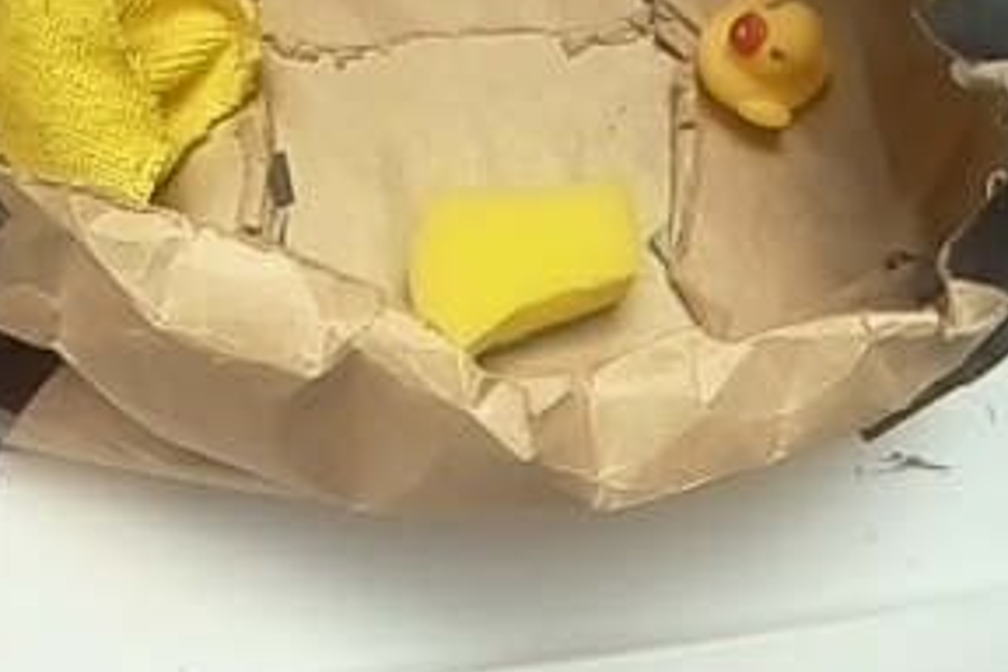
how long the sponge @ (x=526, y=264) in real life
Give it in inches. 2 inches
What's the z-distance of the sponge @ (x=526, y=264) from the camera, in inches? 10 inches
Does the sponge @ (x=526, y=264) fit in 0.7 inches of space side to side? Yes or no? No
